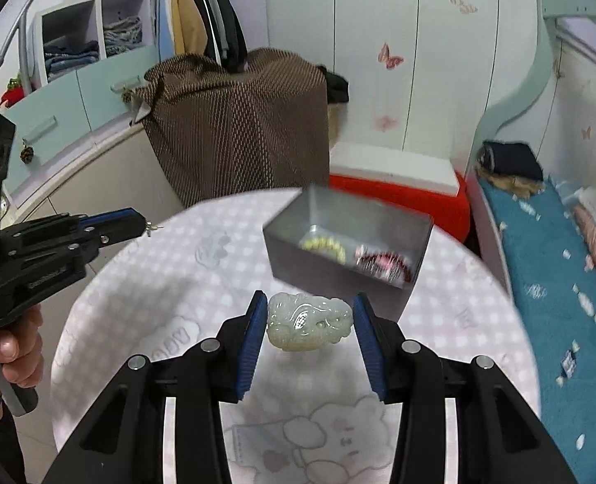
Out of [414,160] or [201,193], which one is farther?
[414,160]

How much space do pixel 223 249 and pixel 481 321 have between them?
0.317m

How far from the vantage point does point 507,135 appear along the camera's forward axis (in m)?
0.871

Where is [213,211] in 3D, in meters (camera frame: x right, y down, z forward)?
(-0.131, -0.047, 0.378)

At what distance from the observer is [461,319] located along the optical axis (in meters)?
0.214

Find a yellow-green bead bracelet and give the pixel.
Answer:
(323,248)

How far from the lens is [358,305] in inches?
4.23

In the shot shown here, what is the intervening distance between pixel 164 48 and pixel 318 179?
0.853 meters

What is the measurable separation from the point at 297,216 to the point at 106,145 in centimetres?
74.3

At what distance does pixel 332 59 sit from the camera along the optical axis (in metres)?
1.016

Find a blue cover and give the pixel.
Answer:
[565, 297]

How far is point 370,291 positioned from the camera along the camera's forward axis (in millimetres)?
201

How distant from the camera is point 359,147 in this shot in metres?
1.246

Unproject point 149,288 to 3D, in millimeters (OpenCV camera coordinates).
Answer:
(-185, 59, 275)

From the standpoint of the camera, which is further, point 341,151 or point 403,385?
point 341,151

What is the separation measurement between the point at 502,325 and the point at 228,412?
283 millimetres

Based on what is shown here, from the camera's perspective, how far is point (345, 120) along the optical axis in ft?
4.028

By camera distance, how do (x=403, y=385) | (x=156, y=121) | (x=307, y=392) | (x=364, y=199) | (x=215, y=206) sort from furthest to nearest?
(x=156, y=121) > (x=215, y=206) > (x=364, y=199) > (x=307, y=392) > (x=403, y=385)

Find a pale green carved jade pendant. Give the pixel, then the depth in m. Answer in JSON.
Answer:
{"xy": [308, 320], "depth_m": 0.115}

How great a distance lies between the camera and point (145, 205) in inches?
32.50
